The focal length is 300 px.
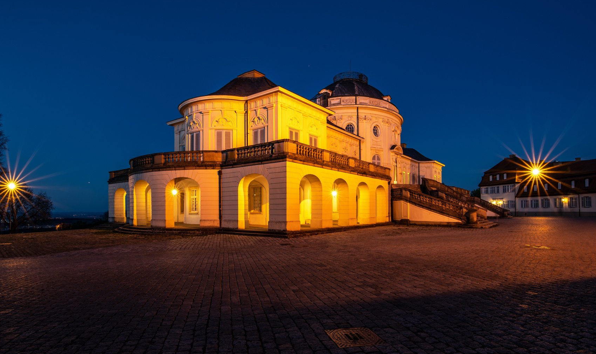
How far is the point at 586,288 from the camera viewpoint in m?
6.50

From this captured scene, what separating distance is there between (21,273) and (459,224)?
89.4 feet

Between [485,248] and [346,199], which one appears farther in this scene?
[346,199]

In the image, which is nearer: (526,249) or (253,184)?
(526,249)

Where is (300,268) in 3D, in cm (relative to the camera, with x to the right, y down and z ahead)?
(5, 261, 873)

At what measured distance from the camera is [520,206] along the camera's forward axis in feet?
183

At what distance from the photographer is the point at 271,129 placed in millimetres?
22769

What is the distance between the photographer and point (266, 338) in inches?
158

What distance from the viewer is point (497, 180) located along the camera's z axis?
60523 mm

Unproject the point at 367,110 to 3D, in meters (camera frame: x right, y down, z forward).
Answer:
(8.65, -8.42, 38.58)

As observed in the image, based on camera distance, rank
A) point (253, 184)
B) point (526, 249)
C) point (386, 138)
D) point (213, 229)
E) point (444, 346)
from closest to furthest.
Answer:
point (444, 346) → point (526, 249) → point (213, 229) → point (253, 184) → point (386, 138)

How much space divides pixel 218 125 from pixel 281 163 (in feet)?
30.0

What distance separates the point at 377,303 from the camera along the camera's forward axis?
554 centimetres

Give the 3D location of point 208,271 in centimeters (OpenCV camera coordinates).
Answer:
(-246, 260, 830)

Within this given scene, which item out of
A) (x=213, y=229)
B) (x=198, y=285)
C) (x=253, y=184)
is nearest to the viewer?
(x=198, y=285)

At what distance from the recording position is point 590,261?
31.5 ft

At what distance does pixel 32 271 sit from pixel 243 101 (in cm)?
1821

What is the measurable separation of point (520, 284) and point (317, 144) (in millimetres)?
20452

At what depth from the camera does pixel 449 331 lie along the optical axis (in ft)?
14.0

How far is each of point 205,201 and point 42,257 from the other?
393 inches

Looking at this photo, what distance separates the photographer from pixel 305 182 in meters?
25.4

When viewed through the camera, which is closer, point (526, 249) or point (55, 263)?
point (55, 263)

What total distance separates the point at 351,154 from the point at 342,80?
43.1 ft
